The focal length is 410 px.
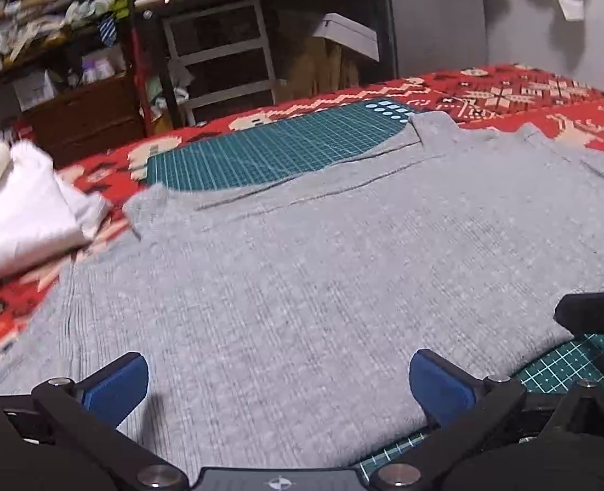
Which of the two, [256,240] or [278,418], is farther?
[256,240]

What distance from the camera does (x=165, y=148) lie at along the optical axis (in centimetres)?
45.8

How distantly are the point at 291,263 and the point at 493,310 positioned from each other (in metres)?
0.10

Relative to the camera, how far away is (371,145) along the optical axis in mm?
361

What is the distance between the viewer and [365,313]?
183 mm

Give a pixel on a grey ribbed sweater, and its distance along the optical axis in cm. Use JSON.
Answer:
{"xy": [309, 258], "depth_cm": 21.6}

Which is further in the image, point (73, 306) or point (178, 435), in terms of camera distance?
point (73, 306)

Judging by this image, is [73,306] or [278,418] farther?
[73,306]

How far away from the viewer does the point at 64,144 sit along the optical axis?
151.1 centimetres

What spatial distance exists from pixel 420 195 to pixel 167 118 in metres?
1.53

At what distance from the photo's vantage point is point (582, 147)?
1.012 ft

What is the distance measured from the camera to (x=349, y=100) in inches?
19.97

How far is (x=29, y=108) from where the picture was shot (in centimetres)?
138.9

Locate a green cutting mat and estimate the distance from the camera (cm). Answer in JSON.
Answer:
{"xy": [260, 148], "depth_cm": 39.5}

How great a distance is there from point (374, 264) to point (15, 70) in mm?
1881

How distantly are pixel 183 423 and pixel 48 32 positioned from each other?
174.5cm

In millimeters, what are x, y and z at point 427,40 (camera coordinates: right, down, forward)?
(555, -893, 1563)

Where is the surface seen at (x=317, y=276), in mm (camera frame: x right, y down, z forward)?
(8, 16, 205)

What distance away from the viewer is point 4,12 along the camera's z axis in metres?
1.25
